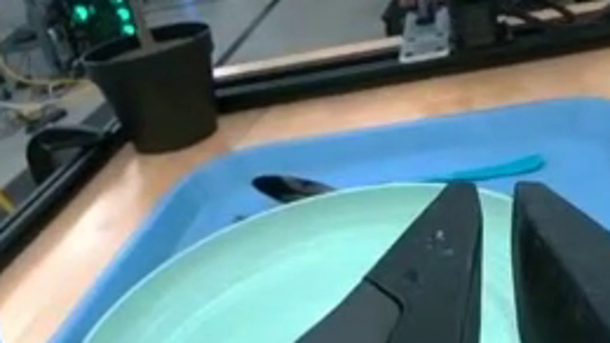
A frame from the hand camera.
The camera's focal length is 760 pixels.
The depth of the spot at pixel (247, 193) is 59.5 centimeters.
The depth of the spot at pixel (270, 175) is 60.8 centimeters.
The depth of the spot at pixel (85, 130) is 74.2 centimeters.
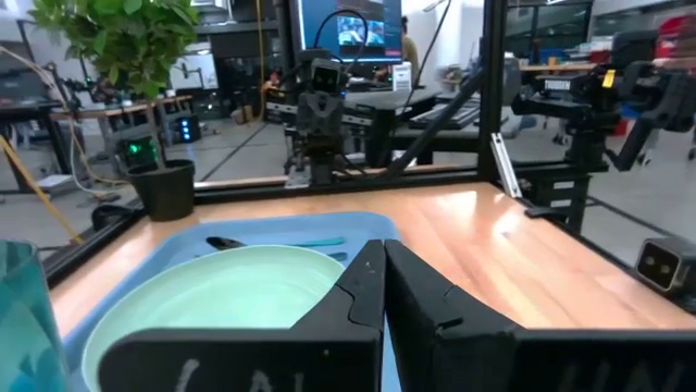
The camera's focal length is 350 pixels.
The depth of the spot at pixel (232, 82) is 538.7 centimeters.
The depth of the spot at pixel (459, 241) is 51.4 centimeters.
The depth of the spot at pixel (270, 95) is 55.9 centimeters.
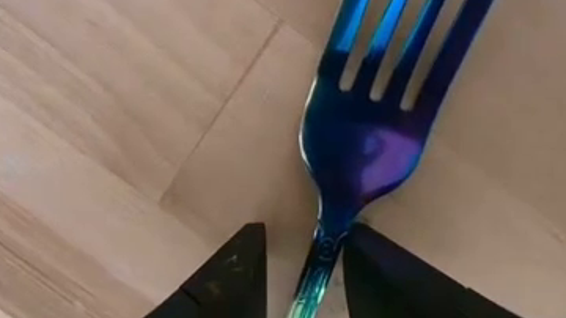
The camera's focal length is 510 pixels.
The depth of the spot at pixel (389, 232) is 10.3 centimeters.
The depth of the spot at pixel (159, 46) is 9.9 centimeters.
The depth of the spot at pixel (32, 232) is 11.0 centimeters.
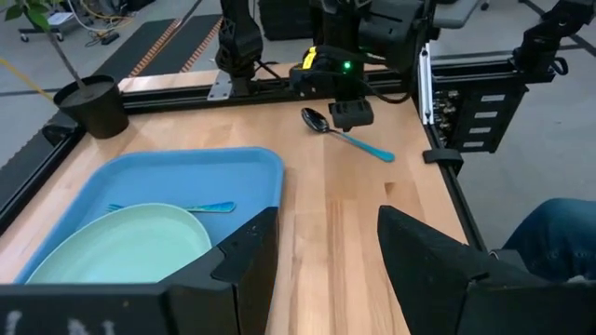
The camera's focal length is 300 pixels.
The depth of the spot at pixel (297, 87) is 43.6 centimeters.
The depth of the spot at pixel (518, 163) is 152.7 centimeters.
The depth of the spot at pixel (160, 200) is 50.3 centimeters.
